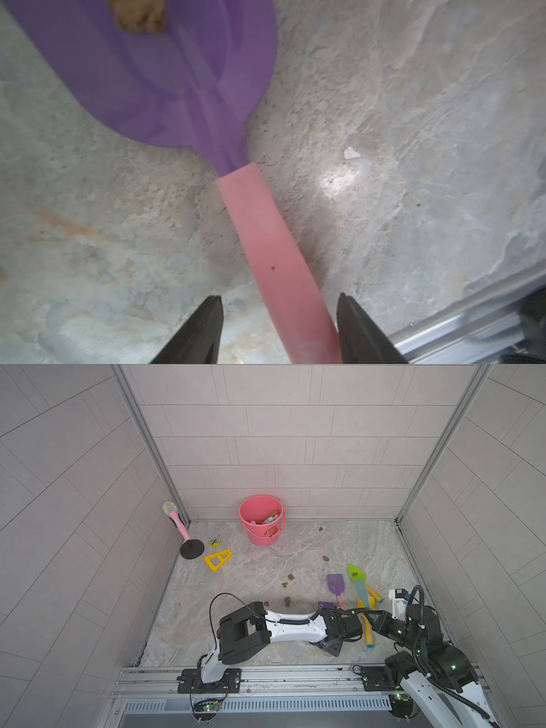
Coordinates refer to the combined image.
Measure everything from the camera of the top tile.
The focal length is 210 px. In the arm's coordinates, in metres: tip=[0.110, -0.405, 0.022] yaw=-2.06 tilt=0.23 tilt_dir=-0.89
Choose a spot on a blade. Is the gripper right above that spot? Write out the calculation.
Blade: pixel (149, 75)
Where the gripper would land: (281, 304)
Offset right in the picture ≈ -0.047 m
Offset up in the picture ≈ 0.089 m
Picture right, in the arm's axes = (cos(yaw), sin(yaw)) = (cos(-2.06), sin(-2.06)) = (-0.470, -0.883)
Picture up, in the arm's axes = (-sin(yaw), cos(yaw)) = (0.883, -0.470)
Move = offset right × picture right + offset up × picture up = -0.047 × (-0.470, -0.883) + 0.089 × (0.883, -0.470) = (0.101, 0.000) m
New position = tip + move = (0.110, -0.405) + (0.101, 0.000) = (0.211, -0.405) m
Distance to move = √(0.101² + 0.000²) = 0.101 m
Lined up (within 0.02 m)? 0.101 ≥ 0.02, so no
